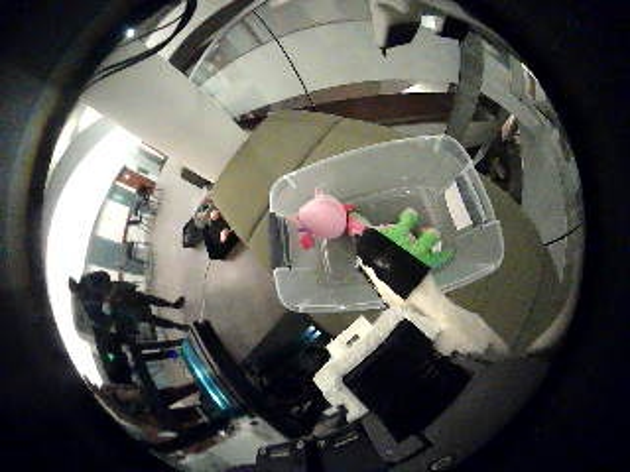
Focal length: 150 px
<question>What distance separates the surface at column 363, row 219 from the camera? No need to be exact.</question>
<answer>Approximately 38 cm.</answer>
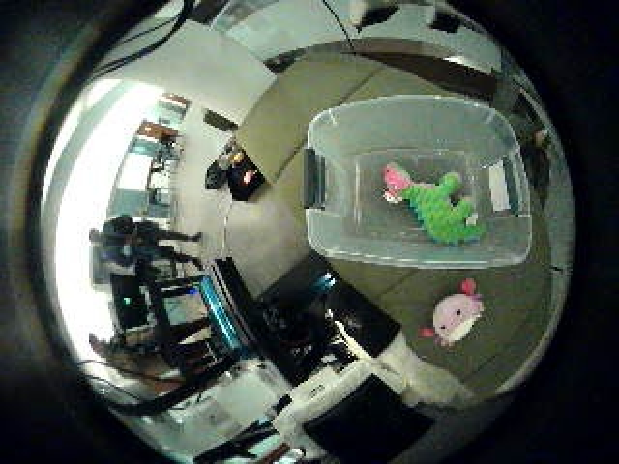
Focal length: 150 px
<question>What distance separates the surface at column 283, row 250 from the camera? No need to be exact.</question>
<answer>Approximately 119 cm.</answer>
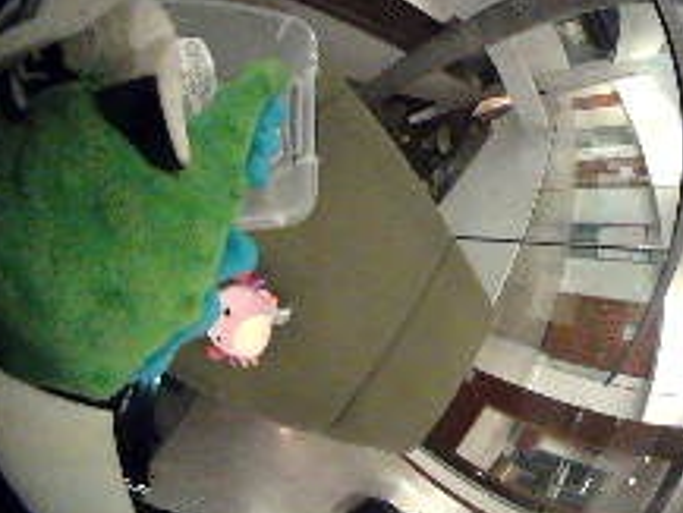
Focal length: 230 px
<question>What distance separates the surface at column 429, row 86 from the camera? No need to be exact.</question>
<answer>Approximately 448 cm.</answer>
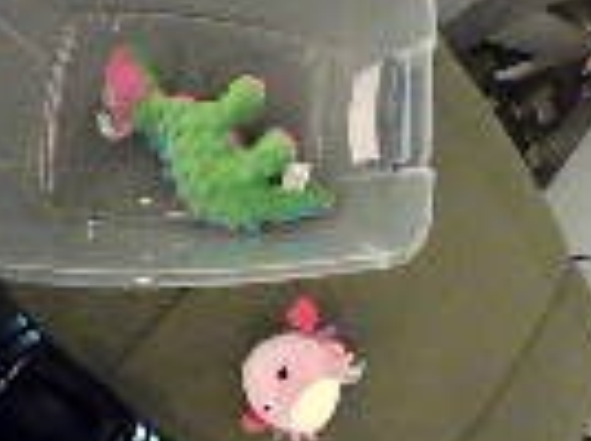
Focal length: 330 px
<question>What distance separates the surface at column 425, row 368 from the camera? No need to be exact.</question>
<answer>Approximately 50 cm.</answer>
